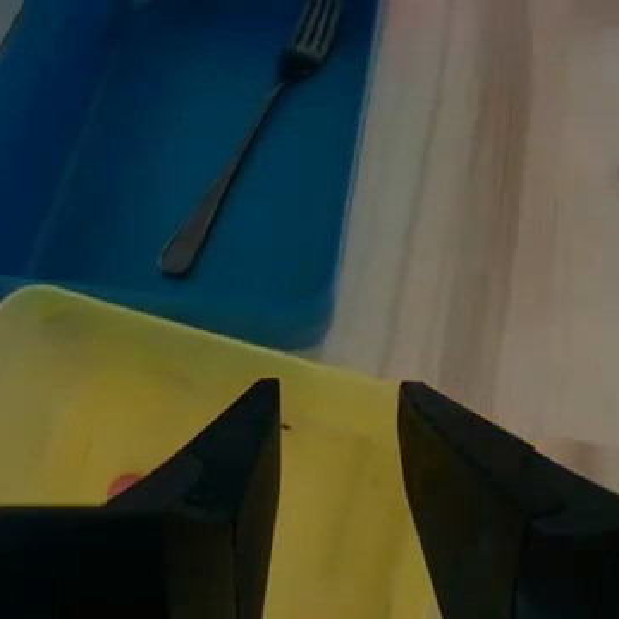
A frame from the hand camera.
As the camera sees it, on which side, right or left, is the handle seen at column 179, row 257 free to be touched without a sideways swipe also catching the dark grey fork seen at column 305, row 52?
Answer:
left
Suppose the dark grey fork seen at column 305, row 52 was accidentally set down in the handle seen at column 179, row 257's spot. To return it, should it go right or left in this view?
Answer:
right
If objects were handed over in order from the top of the image to the bottom, which of the handle seen at column 179, row 257 or the dark grey fork seen at column 305, row 52 would be handed over last?
Answer:
the handle
